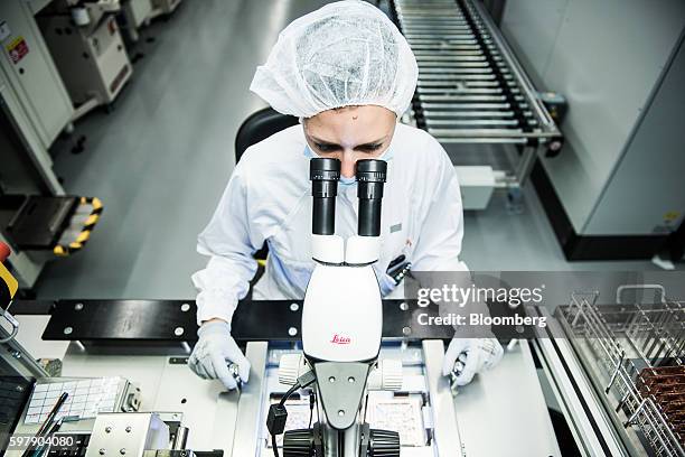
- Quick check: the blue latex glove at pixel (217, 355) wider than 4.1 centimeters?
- yes
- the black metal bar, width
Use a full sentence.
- A grasp on the black metal bar requires a jaw opening of about 7.2 centimeters.
